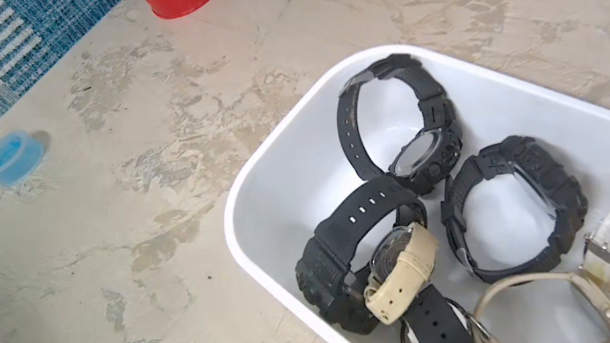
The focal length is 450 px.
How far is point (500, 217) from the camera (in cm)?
28.7
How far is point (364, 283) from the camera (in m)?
0.236
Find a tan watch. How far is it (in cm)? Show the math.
Pixel: (405, 254)
Edges: (369, 310), (427, 229)
Apparent size = √((427 - 369)² + (310 - 229)²) = 100 px
True size ≈ 5.1 cm
Depth = focal length × true size / apparent size = 450 × 5.1 / 100 = 22.9 cm
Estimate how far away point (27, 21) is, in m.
0.573
